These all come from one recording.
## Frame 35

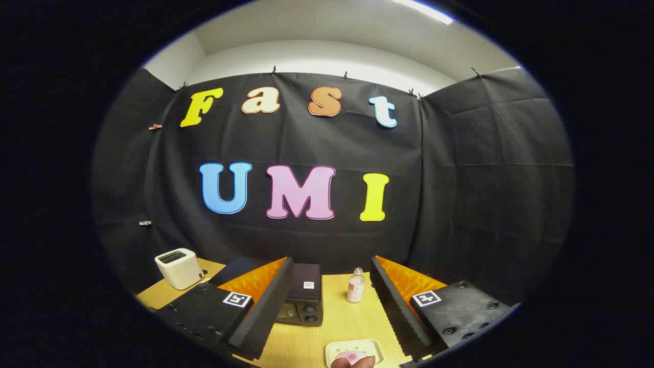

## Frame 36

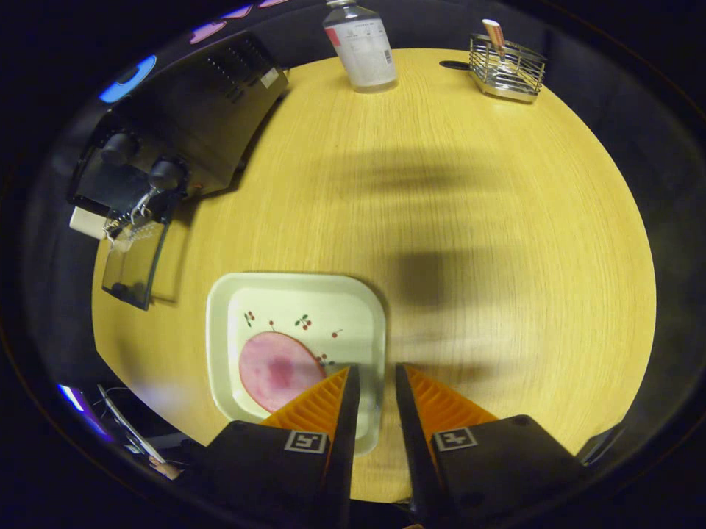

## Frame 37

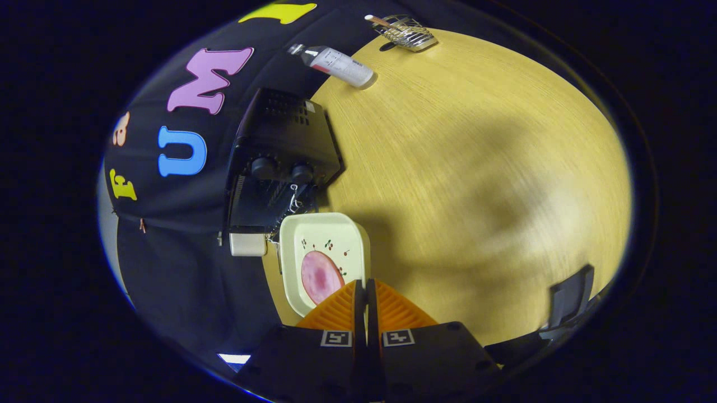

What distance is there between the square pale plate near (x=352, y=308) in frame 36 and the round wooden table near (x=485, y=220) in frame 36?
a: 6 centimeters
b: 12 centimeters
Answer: b
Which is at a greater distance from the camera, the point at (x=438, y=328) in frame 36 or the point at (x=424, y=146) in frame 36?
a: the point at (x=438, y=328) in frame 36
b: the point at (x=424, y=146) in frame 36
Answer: b
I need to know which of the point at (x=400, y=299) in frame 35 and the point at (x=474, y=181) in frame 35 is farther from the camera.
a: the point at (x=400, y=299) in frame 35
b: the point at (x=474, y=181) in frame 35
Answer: b
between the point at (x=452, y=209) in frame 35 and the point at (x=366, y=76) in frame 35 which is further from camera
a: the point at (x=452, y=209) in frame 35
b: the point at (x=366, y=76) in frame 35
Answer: b
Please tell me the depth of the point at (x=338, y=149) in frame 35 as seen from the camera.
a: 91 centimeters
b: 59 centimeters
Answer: a
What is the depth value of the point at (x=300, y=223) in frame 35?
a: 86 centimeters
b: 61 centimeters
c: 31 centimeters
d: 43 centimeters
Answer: a
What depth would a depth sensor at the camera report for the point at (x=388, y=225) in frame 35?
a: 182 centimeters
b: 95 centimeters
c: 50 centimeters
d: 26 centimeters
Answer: b
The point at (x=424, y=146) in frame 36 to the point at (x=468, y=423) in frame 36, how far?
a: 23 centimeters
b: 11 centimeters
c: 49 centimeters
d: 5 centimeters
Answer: a
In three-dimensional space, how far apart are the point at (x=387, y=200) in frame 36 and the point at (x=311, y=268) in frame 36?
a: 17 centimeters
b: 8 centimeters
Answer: b
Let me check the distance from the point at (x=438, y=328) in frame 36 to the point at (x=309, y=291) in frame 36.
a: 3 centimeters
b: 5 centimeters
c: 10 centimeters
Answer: c
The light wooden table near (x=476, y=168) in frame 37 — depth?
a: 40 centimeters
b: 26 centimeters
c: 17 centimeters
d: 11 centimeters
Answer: c
